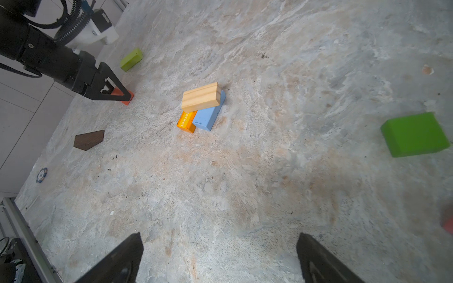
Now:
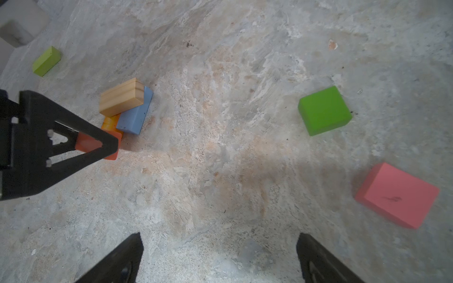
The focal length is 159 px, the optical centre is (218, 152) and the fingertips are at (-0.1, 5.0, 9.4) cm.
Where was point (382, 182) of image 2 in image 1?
out of view
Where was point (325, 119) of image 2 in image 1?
[416, 143]
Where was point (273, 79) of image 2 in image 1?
[353, 97]
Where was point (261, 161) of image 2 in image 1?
[334, 173]
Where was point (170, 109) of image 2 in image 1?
[241, 112]
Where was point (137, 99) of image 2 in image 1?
[216, 101]
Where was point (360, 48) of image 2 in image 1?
out of view
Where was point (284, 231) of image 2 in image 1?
[356, 243]
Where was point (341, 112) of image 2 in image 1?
[436, 139]
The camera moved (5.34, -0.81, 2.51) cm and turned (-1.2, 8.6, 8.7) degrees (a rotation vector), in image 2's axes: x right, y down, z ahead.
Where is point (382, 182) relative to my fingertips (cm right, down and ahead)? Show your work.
Same point in image 1: out of view, so can't triangulate
Depth ~ 11.1 cm
Right of the camera ~ 11.5 cm
Down from the camera ~ 1.9 cm
Offset = (right, down, depth) - fingertips = (11.5, 1.9, 11.1) - (-0.1, 5.0, 9.4) = (11.6, -3.1, 1.7) cm
Between the fingers? no
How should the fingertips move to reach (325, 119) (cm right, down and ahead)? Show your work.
Same point in image 1: (416, 143)
Lens distortion: small
Without the rotation = (416, 143) rotated by (1.2, -8.6, -8.7) degrees = (362, 117)
Parallax in x = 362 - 325 = 37 px
Pixels from centre = 362 - 218 = 144 px
Depth = (focal length * move right - pixels from centre * move ahead) / parallax = (159 * 5.34 - 144 * 2.51) / 37 = (849.06 - 361.44) / 37 = 487.62 / 37 = 13.2 cm
Right of the camera = (x - centre x) * depth / focal length = (325 - 218) * 13.2 / 159 = 8.9 cm
Down from the camera = (y - centre y) * depth / focal length = (119 - 152) * 13.2 / 159 = -2.7 cm
Offset = (right, down, depth) - fingertips = (8.9, -2.7, 13.2) - (-0.1, 5.0, 9.4) = (9.0, -7.7, 3.8) cm
Between the fingers? no
